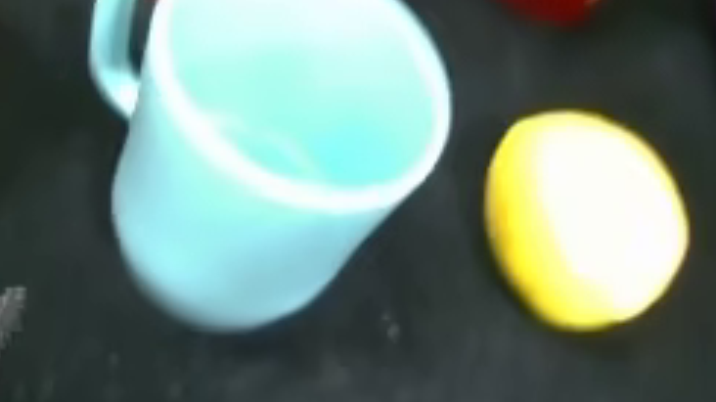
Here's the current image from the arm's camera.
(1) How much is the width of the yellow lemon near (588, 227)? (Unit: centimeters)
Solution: 6.5
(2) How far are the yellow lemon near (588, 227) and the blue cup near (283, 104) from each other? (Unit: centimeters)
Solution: 11.2
